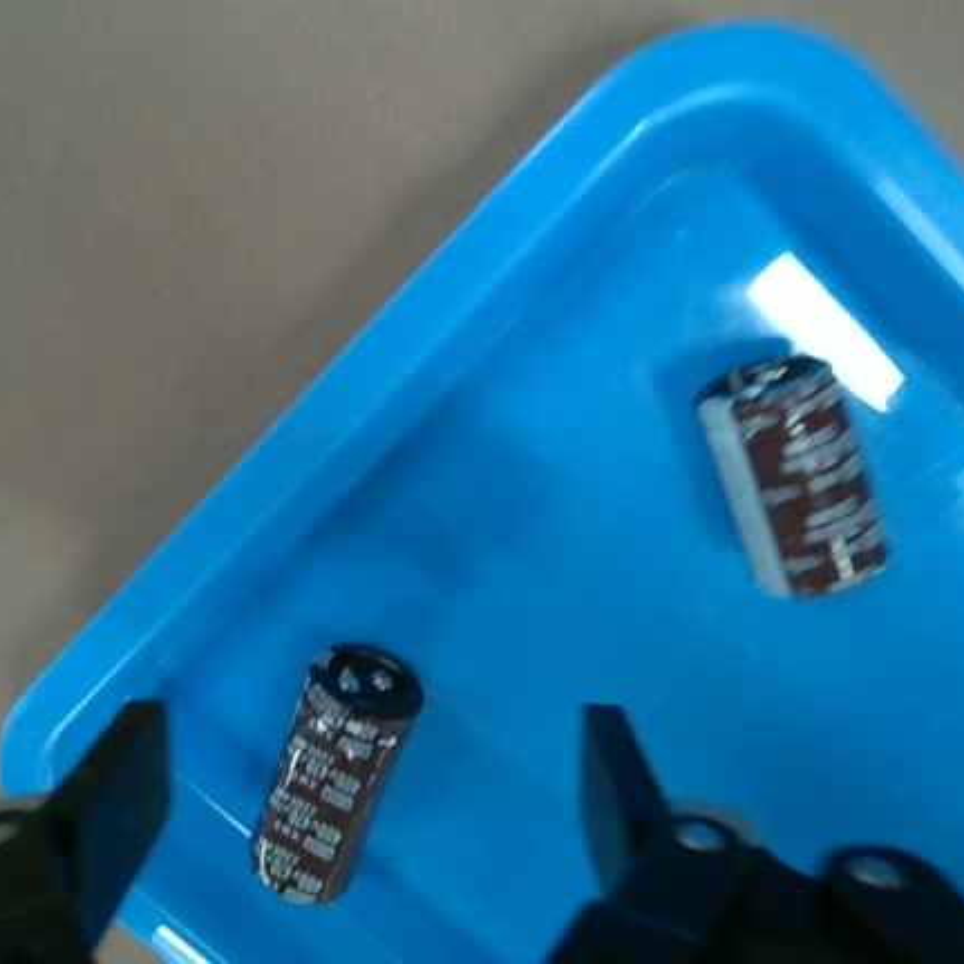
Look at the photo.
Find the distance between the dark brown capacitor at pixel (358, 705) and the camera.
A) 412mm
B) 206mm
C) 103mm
B
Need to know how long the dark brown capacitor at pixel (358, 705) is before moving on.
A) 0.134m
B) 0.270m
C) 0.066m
C
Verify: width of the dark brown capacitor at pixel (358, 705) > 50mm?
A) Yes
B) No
B
